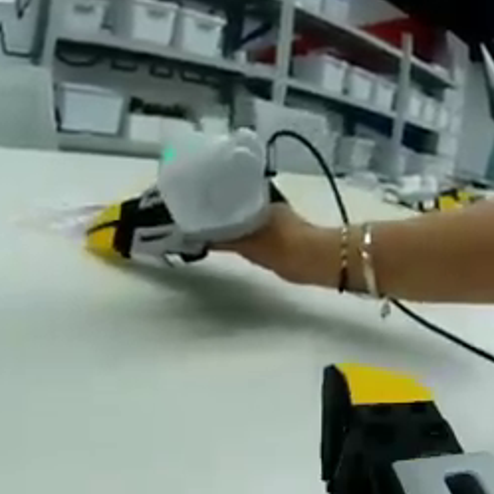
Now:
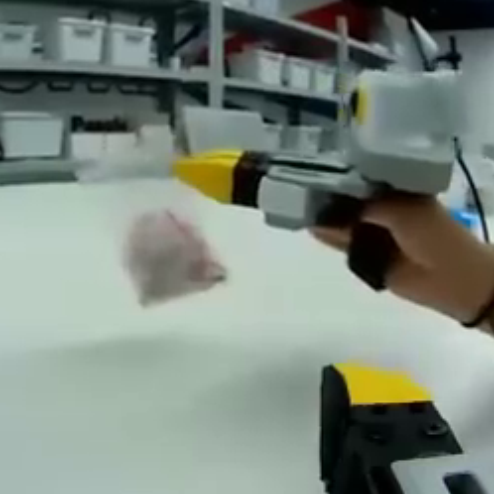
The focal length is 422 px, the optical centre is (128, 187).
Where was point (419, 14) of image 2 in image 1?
[484, 41]
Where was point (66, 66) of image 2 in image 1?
[134, 45]
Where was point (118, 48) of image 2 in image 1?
[188, 34]
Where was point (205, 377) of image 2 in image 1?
[328, 356]
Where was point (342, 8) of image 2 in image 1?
[408, 26]
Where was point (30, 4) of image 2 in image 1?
out of view
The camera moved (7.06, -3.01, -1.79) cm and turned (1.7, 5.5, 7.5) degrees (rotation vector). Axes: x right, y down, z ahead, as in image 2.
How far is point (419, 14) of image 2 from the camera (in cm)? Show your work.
In image 1: (484, 41)
Lens distortion: too large to triangulate
Estimated depth ≈ 432.1 cm
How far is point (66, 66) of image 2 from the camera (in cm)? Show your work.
In image 1: (134, 45)
Lens distortion: too large to triangulate
Estimated depth ≈ 230.4 cm
